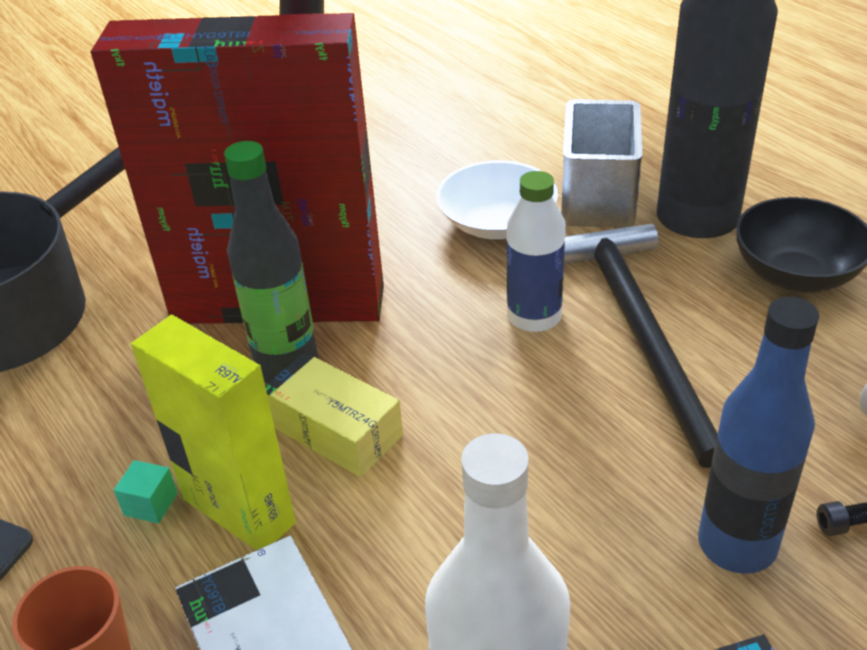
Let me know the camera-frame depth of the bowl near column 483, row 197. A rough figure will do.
1125 mm.

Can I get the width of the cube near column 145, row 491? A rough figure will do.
47 mm.

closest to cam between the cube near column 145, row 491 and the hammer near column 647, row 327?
The cube.

